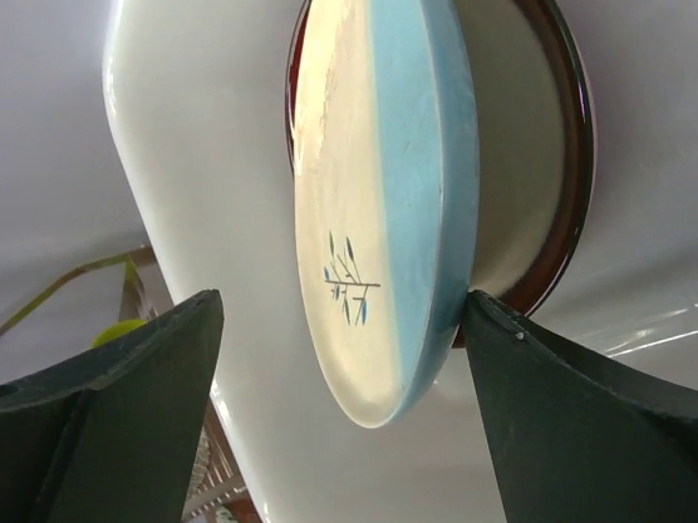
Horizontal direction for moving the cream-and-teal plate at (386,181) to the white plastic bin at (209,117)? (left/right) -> left
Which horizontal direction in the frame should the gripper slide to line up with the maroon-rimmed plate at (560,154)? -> right
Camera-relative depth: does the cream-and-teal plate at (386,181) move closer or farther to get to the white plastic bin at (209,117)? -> farther
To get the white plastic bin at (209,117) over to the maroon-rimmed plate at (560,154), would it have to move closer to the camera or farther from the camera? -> closer
